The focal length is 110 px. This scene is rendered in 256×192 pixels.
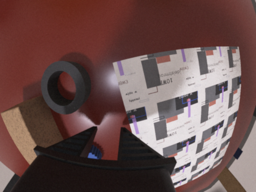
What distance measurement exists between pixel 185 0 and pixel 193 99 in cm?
12.7

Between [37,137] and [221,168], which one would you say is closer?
[37,137]

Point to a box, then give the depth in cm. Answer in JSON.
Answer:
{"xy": [31, 126], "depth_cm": 6.8}

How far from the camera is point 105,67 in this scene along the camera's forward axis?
0.097 metres

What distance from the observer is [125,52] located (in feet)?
0.309

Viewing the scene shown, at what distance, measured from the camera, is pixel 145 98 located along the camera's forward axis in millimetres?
107

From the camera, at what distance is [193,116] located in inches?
4.66

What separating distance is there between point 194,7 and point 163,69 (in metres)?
0.100

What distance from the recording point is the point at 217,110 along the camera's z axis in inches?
4.73

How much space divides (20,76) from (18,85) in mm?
14

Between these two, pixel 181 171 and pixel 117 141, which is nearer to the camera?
pixel 117 141

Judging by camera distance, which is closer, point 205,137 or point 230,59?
point 230,59

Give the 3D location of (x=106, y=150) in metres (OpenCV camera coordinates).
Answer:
(-0.027, 0.070, 0.123)

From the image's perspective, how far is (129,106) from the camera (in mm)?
108

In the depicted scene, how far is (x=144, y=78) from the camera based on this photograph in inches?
4.00

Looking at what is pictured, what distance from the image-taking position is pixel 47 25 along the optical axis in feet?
0.254

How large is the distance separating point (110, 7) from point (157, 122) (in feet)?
0.443

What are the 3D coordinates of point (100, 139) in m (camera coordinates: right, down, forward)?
(-0.033, 0.052, 0.118)
